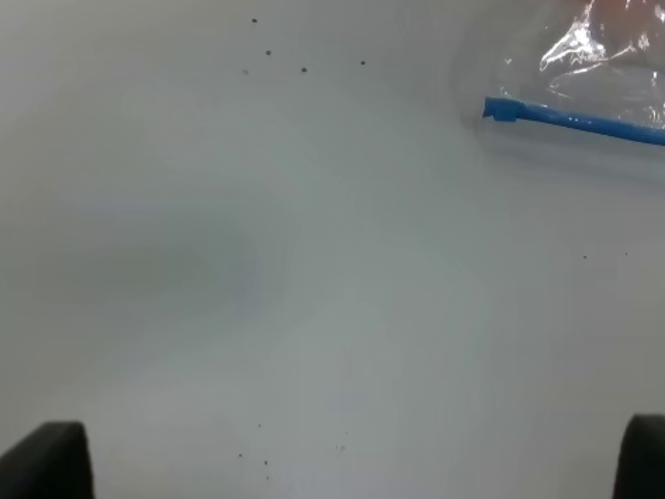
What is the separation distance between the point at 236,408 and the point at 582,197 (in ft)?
0.66

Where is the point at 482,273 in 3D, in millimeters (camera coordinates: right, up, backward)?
(71, -11, -401)

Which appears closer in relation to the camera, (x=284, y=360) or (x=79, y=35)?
(x=284, y=360)

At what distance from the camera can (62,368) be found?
370 millimetres

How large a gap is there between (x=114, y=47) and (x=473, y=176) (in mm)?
209

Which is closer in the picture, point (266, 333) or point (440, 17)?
point (266, 333)

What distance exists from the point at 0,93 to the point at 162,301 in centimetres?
15.7

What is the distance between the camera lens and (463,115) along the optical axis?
0.45 m

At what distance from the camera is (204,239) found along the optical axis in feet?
1.34

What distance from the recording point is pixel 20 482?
100 millimetres

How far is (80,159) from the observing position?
0.43 m

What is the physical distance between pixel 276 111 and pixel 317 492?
204 mm

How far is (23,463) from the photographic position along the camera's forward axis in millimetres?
105

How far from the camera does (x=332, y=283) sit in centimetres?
39.6

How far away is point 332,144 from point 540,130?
10.9 centimetres

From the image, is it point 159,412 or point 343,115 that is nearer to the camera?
point 159,412

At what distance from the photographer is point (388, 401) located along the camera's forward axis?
0.36m

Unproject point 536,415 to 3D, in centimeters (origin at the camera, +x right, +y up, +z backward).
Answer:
(8.7, -7.1, -36.3)

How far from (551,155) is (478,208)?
5.3 centimetres

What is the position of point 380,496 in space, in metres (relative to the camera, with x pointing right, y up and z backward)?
(0.019, -0.100, -0.343)

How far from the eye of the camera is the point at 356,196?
0.42 meters
